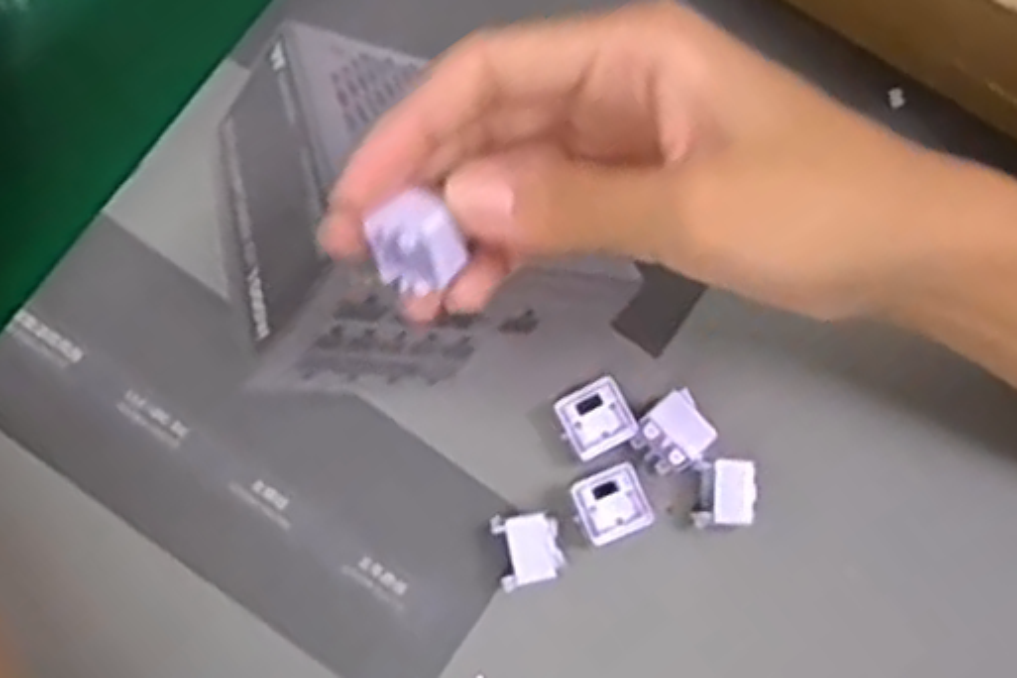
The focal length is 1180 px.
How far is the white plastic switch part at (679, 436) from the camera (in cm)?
35.8
